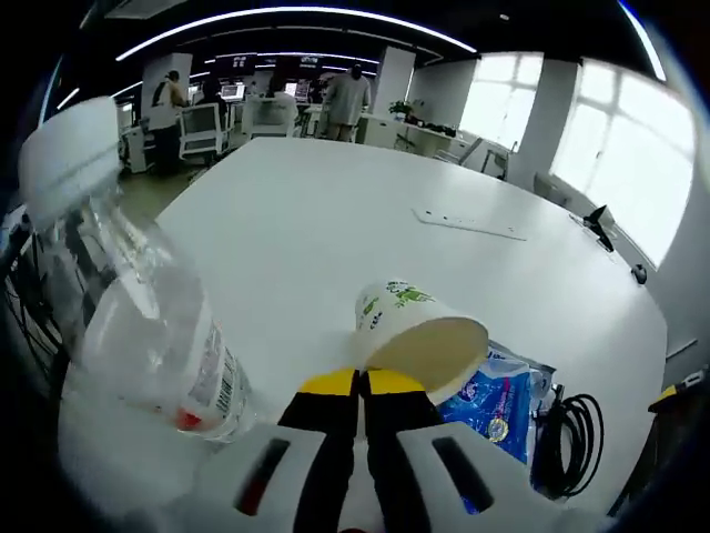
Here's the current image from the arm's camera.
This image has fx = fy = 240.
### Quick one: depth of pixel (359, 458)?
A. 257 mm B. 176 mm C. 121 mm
C

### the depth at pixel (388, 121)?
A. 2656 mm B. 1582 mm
A

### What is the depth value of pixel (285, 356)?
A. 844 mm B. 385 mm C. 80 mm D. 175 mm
D

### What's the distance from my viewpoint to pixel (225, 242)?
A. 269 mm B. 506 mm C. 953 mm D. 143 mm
A

